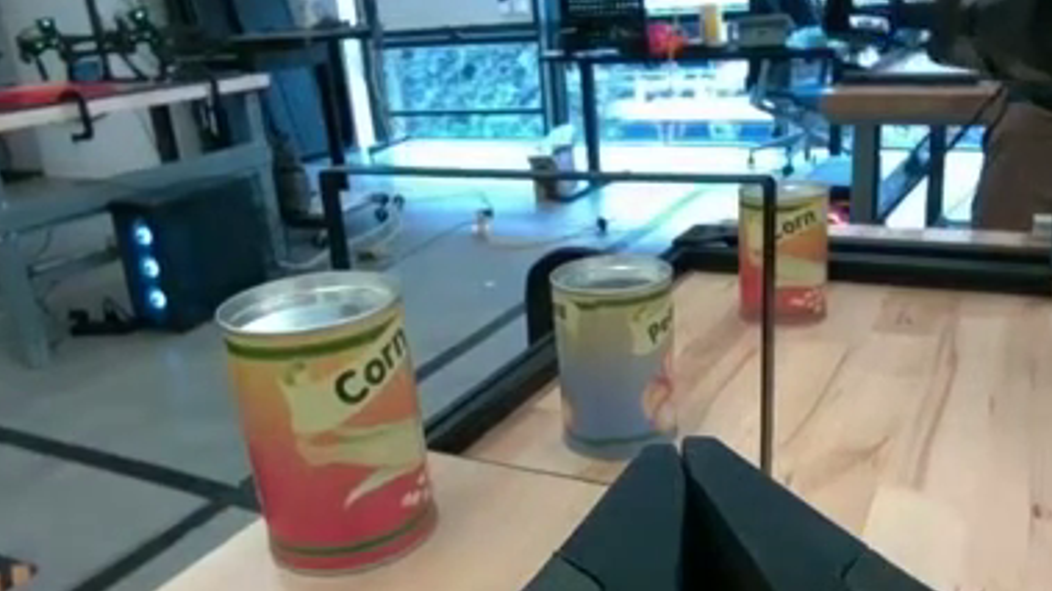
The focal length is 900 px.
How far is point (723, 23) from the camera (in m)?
4.114
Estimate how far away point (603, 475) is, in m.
0.487
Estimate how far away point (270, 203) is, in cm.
353.0
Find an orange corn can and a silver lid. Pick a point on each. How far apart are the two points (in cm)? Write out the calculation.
Orange corn can: pixel (800, 220), depth ≈ 65.2 cm
Silver lid: pixel (320, 301), depth ≈ 34.4 cm
Difference across the image ≈ 26.3 cm
Depth difference = 65.2 − 34.4 = 30.8 cm
Distance = √(difference across the image² + depth difference²) = √(26.3² + 30.8²) = 40.5 cm
